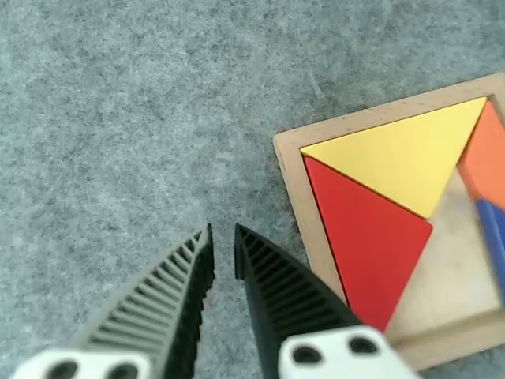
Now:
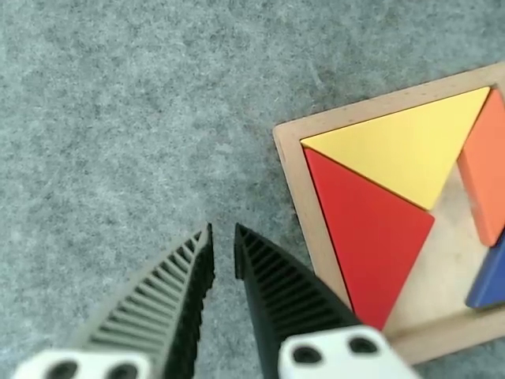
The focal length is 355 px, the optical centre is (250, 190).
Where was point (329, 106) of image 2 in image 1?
[328, 116]
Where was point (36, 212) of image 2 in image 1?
[38, 217]
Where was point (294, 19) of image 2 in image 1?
[295, 29]
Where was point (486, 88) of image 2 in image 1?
[483, 98]
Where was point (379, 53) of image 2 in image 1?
[378, 64]
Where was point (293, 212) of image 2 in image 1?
[293, 219]
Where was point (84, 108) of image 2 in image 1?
[87, 115]
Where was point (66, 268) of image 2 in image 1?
[67, 274]
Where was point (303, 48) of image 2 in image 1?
[303, 58]
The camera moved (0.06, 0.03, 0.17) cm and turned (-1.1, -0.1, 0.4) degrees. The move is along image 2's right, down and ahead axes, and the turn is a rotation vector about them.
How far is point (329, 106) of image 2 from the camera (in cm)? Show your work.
In image 1: (328, 116)
Lens distortion: small
With the camera's turn undone = (328, 116) rotated by (1.1, 0.1, -0.4) degrees = (328, 108)
Disparity in y = 108 - 106 = 2 px, too small to triangulate
Estimated depth ≈ 17.8 cm
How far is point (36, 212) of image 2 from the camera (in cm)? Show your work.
In image 1: (38, 217)
Lens distortion: small
With the camera's turn undone = (38, 217) rotated by (1.1, 0.1, -0.4) degrees = (39, 212)
Disparity in x = 39 - 36 = 3 px, too small to triangulate
Estimated depth ≈ 16.9 cm
